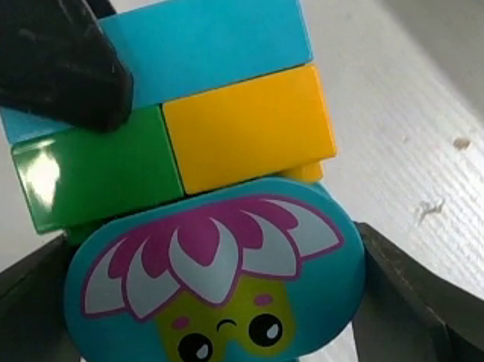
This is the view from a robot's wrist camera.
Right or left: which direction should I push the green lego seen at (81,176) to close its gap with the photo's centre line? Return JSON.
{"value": "right"}
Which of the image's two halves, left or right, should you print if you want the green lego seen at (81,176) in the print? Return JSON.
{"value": "left"}
